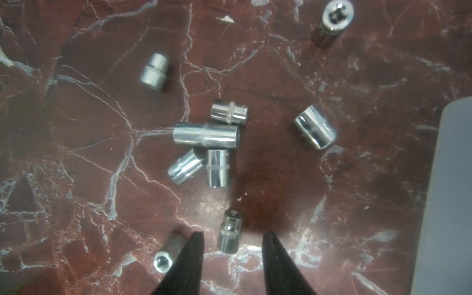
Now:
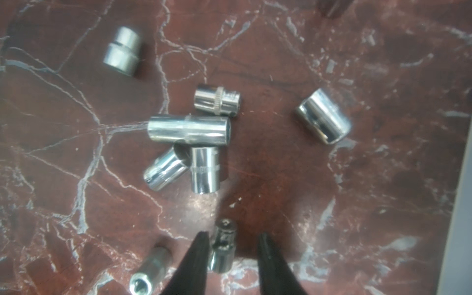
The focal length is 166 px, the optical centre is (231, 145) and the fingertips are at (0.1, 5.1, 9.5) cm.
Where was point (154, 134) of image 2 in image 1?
[178, 138]
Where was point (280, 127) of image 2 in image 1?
[280, 134]
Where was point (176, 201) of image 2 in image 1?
[192, 195]
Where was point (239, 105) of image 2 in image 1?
[247, 116]
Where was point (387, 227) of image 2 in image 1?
[370, 221]
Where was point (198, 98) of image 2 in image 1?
[214, 110]
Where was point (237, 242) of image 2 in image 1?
[242, 230]
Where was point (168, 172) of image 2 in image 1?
[188, 169]
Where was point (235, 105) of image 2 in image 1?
[243, 116]
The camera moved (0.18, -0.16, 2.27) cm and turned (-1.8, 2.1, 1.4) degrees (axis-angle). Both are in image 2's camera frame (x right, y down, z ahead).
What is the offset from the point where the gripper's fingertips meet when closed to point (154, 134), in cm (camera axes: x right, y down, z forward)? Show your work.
Match in image 1: (178, 138)
Lens distortion: small
Without the rotation = (178, 138) rotated by (1.8, -2.1, -1.4) degrees = (171, 134)
Disparity in x = 171 - 154 = 17 px
Pixels from centre = 171 - 231 = -60 px
Depth = (focal length · move right - pixels from centre · move ahead) / disparity = (166 · 0.18 - (-60) · 2.27) / 17 = (29.88 - (-136.2)) / 17 = 166.08 / 17 = 9.8 cm
Right of the camera = (x - centre x) · depth / focal length = (154 - 231) · 9.8 / 166 = -4.5 cm
Down from the camera = (y - centre y) · depth / focal length = (134 - 145) · 9.8 / 166 = -0.6 cm
Offset = (right, down, depth) - fingertips = (-4.5, -0.6, 9.8) - (0.1, 5.1, 9.5) = (-4.6, -5.7, 0.3) cm
Is that point where the fingertips would close? no
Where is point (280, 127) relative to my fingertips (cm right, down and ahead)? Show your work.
Match in image 1: (280, 134)
Lens distortion: small
Without the rotation = (280, 134) rotated by (1.8, -2.1, -1.4) degrees = (273, 128)
Disparity in x = 273 - 280 = -7 px, too small to triangulate
Depth ≈ 10.3 cm
Right of the camera = (x - centre x) · depth / focal length = (280 - 231) · 10.3 / 166 = 3.0 cm
Down from the camera = (y - centre y) · depth / focal length = (127 - 145) · 10.3 / 166 = -1.1 cm
Offset = (right, down, depth) - fingertips = (3.0, -1.1, 10.3) - (0.1, 5.1, 9.5) = (2.9, -6.2, 0.8) cm
Is that point where the fingertips would close? no
